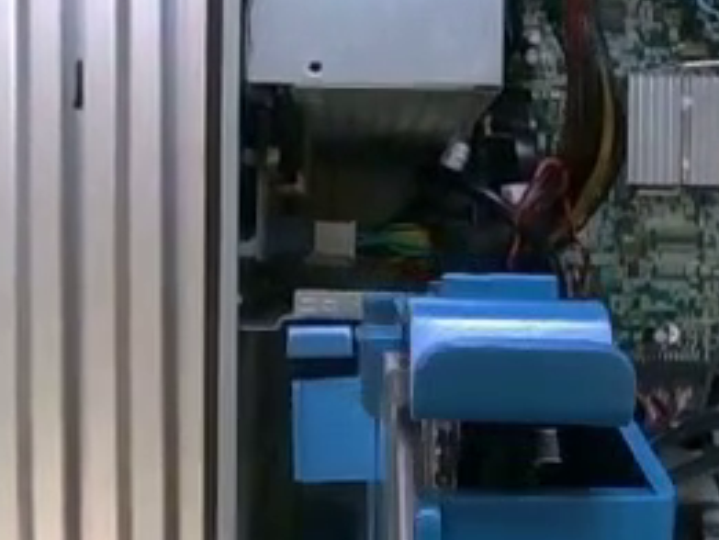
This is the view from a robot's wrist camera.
Operator: Who's closer to the camera, the spot at (447, 210) or the spot at (48, 53)?
Robot: The spot at (447, 210).
Operator: Is the spot at (593, 376) more in the foreground than the spot at (241, 31)?
Robot: Yes.
Operator: Camera distance of the spot at (125, 4)?
Robot: ~43.0 cm.
Operator: Can you tell if the spot at (701, 172) is more than 20 cm away from the camera?
Robot: Yes.
